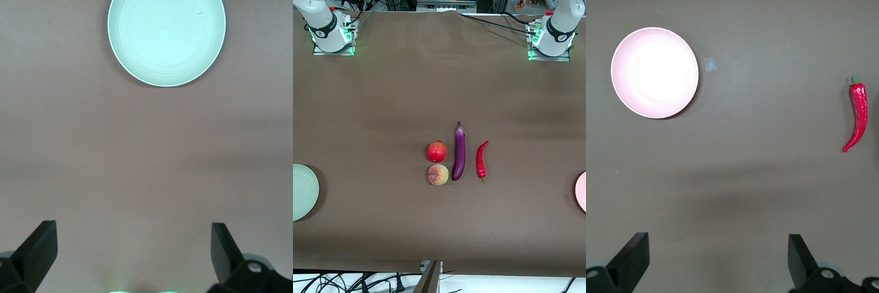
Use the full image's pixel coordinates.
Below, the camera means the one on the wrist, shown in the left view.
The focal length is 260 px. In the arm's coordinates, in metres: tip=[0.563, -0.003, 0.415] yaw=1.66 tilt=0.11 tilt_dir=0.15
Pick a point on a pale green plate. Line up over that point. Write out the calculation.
Pale green plate: at (167, 26)
Where the gripper would land: (145, 116)
Gap right in the image ~ 0.044 m
Gap up in the image ~ 0.181 m
Image right, in the arm's axes = (cos(yaw), sin(yaw)) = (cos(1.66), sin(1.66)) = (-0.089, 0.996)
Image up, in the arm's axes = (-sin(yaw), cos(yaw)) = (-0.996, -0.089)
Move = gap right * image right + gap up * image up = 0.044 * (-0.089, 0.996) + 0.181 * (-0.996, -0.089) = (-0.184, 0.028) m
Target = tip + move = (0.563, -0.003) + (-0.184, 0.028) = (0.379, 0.025) m
Length of the move = sqrt((-0.184)**2 + 0.028**2) = 0.186 m
Lined up to begin with (within 0.02 m)? 0.186 >= 0.02, so no
